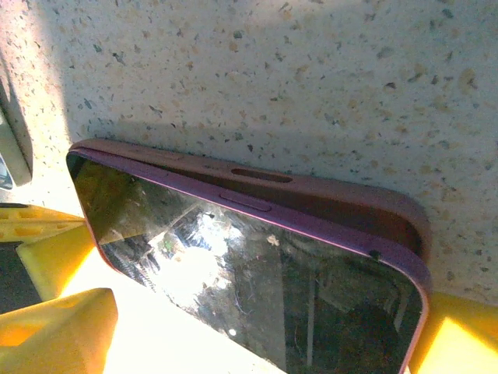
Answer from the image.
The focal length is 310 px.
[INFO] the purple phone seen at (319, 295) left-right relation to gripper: right
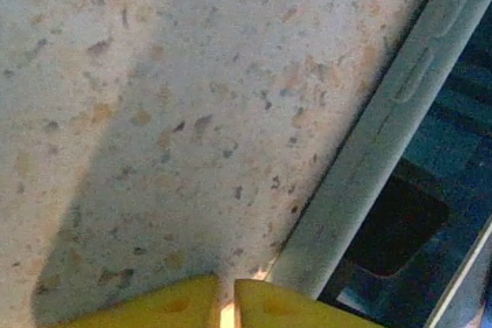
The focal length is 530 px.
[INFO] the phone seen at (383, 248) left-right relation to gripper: right
